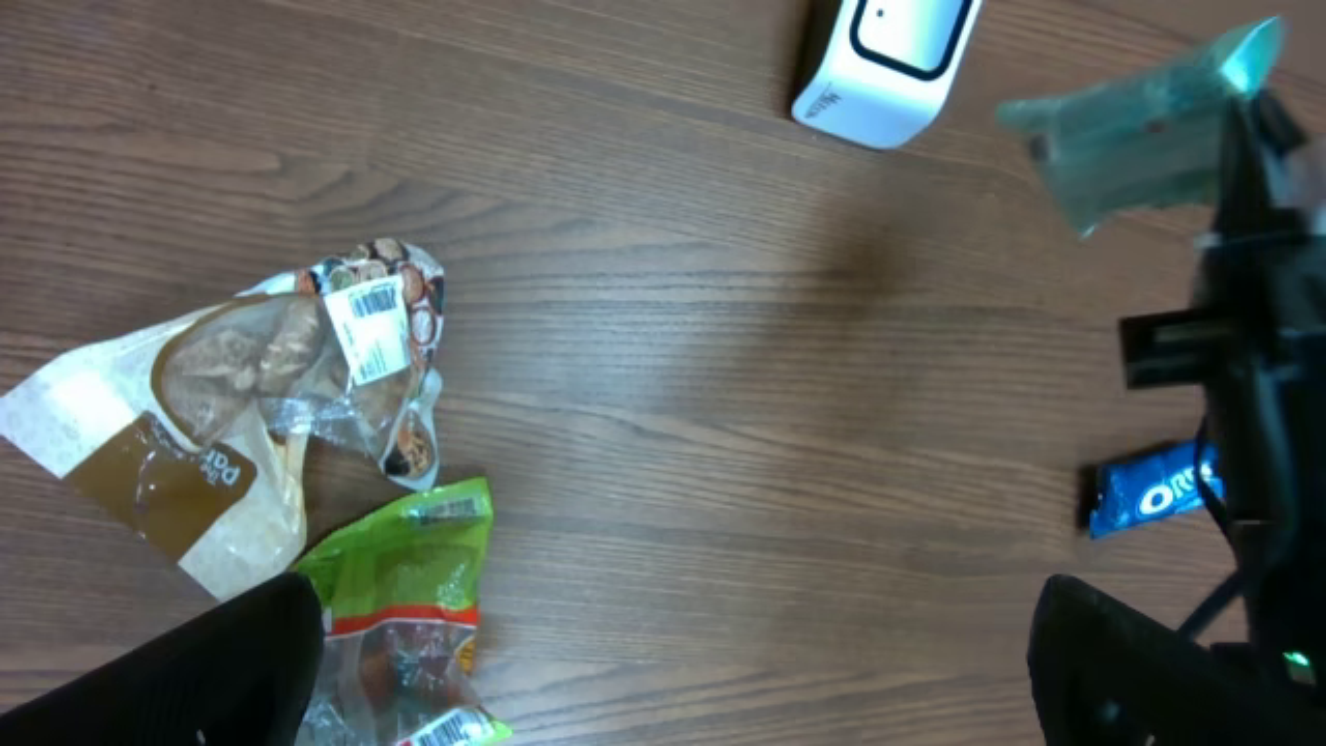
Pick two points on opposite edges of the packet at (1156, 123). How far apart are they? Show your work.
Physical size ≈ 6.3 cm
Edge pixels: (1140, 73), (1183, 204)
Size in pixels = √((1183 - 1140)² + (204 - 73)²) = 138 px
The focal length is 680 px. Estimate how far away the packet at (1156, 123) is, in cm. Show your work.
Distance = focal length · physical size / size in pixels = 680 · 6.3 / 138 = 31.0 cm
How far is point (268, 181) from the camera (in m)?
0.387
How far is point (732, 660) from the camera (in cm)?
45.2
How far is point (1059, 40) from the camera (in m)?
0.537
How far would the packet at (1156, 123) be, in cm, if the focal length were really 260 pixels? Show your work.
Distance = focal length · physical size / size in pixels = 260 · 6.3 / 138 = 11.9 cm
